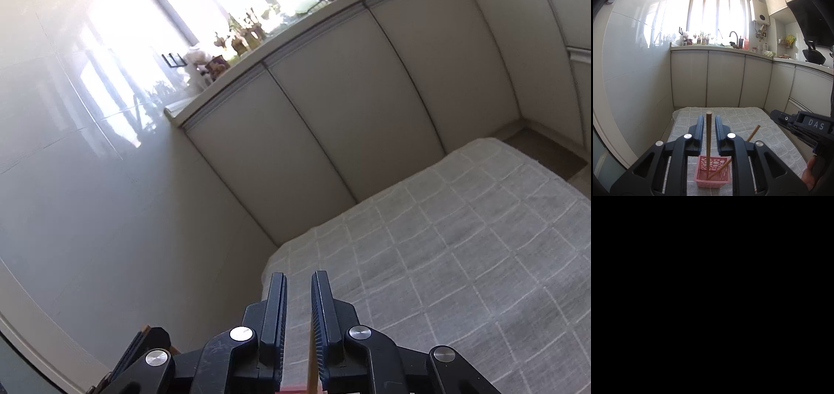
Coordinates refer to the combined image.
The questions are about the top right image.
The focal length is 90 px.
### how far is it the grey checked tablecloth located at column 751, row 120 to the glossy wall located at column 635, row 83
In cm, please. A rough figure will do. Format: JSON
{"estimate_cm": 67}

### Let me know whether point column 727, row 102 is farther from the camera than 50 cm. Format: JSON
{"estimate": true}

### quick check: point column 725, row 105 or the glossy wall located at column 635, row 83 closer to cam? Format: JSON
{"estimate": "glossy wall located at column 635, row 83"}

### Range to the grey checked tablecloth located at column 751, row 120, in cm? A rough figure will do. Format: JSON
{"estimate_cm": 48}

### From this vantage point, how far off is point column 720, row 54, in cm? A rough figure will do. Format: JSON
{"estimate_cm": 84}

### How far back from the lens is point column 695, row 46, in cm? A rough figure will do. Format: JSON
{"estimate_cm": 79}

